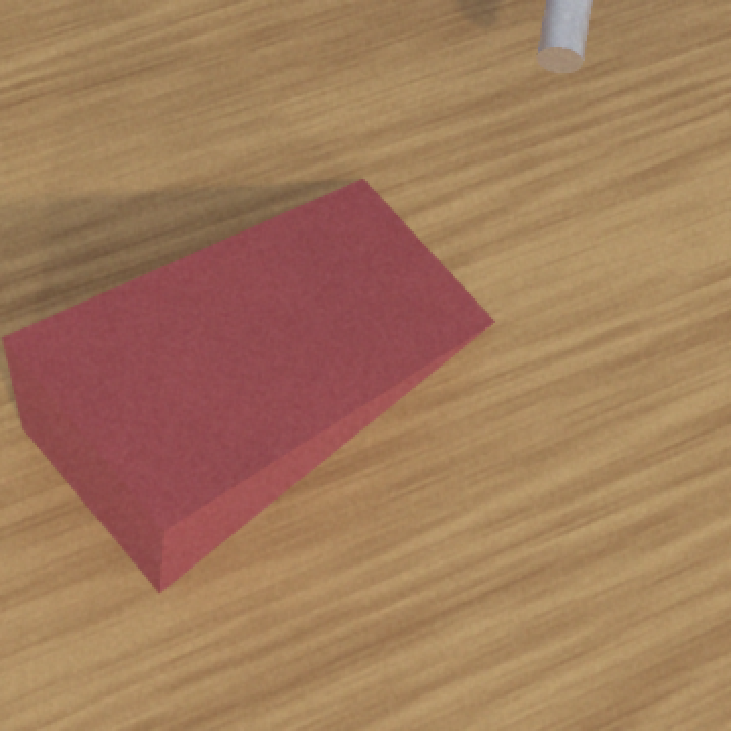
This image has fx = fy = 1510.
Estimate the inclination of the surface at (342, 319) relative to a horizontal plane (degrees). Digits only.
29
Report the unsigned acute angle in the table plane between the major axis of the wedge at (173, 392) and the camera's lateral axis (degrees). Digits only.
42
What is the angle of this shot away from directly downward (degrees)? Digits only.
22
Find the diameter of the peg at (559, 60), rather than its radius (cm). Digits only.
1.0
